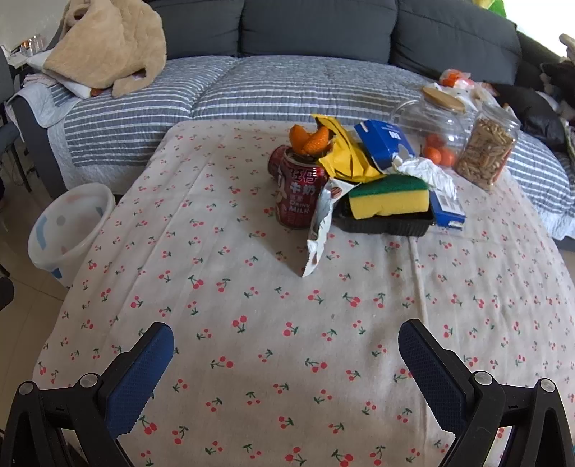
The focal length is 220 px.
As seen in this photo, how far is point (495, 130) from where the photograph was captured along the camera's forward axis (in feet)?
1.011

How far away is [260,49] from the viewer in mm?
757

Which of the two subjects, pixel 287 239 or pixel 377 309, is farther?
pixel 287 239

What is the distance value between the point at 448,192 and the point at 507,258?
0.521 feet

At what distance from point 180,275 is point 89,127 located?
2.044ft

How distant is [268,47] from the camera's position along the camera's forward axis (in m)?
0.749

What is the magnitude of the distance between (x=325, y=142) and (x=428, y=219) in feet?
0.477

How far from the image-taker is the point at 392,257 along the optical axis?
272 millimetres

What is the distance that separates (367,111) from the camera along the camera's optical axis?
0.472 metres

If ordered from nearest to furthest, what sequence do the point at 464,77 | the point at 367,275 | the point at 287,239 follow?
the point at 367,275
the point at 287,239
the point at 464,77

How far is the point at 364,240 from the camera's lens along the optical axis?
0.949ft

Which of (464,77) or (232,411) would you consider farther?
(464,77)

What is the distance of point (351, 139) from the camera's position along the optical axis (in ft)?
0.941

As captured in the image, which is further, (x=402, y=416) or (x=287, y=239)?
(x=287, y=239)

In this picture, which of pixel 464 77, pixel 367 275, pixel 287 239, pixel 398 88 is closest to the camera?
pixel 367 275

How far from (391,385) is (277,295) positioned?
5.28 inches

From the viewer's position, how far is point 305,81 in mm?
518

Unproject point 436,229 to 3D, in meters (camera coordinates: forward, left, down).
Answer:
(0.302, -0.195, -0.014)

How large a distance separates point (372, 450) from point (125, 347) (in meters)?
0.231

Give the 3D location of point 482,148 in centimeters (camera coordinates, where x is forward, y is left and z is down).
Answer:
(34.5, -34.6, -16.3)

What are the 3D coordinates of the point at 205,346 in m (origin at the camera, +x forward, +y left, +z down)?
(0.202, 0.073, 0.092)

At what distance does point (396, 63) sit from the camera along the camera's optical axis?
758 millimetres

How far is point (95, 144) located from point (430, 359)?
0.822 m
